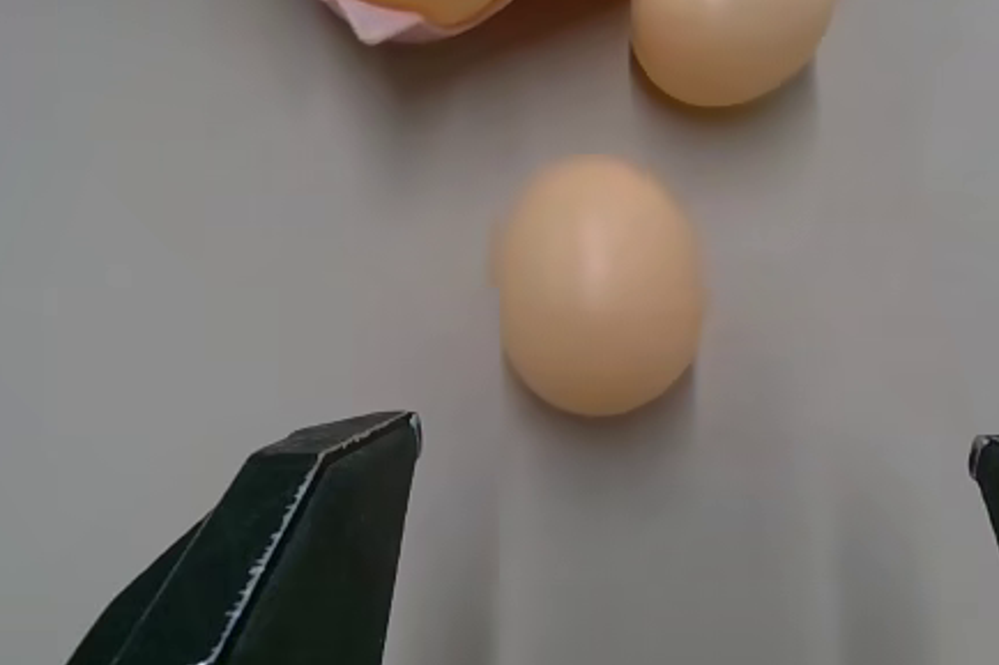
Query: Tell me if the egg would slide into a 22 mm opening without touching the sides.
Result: No.
